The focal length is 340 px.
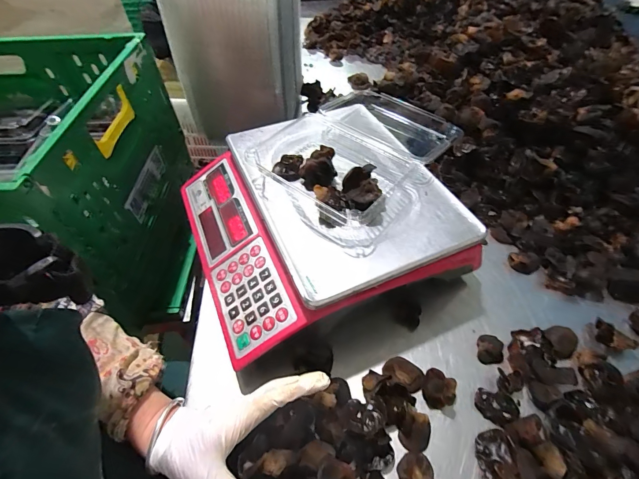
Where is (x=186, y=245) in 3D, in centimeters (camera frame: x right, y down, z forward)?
(-29.7, 1.4, 75.4)

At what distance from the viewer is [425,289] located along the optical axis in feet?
1.420

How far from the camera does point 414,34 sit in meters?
0.888

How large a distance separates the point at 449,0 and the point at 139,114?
2.473 feet

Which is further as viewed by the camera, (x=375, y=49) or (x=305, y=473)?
(x=375, y=49)

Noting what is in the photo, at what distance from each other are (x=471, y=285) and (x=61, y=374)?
0.444 meters

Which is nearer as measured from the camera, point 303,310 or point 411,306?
point 303,310

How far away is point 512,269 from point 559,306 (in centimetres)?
7.1

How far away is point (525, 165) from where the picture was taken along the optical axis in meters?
0.522

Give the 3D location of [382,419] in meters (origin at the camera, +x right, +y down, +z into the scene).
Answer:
(0.060, 0.172, 0.321)

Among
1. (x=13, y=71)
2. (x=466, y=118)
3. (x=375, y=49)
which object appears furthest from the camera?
(x=375, y=49)

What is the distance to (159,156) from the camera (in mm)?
629

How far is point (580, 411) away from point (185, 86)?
2.274 feet

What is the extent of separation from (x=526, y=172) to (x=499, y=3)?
37.5 cm

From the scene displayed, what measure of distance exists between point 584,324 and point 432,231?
0.793 ft

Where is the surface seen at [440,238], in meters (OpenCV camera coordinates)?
(0.132, -0.001, 0.366)

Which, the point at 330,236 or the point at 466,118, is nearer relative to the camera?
the point at 330,236

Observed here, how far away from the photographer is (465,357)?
39.3 centimetres

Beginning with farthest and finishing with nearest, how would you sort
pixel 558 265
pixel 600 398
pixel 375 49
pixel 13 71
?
1. pixel 375 49
2. pixel 13 71
3. pixel 558 265
4. pixel 600 398

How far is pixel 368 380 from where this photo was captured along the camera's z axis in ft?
1.160

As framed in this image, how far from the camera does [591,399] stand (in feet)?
1.137

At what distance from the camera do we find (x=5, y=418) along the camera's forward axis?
178 millimetres

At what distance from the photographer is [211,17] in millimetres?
496
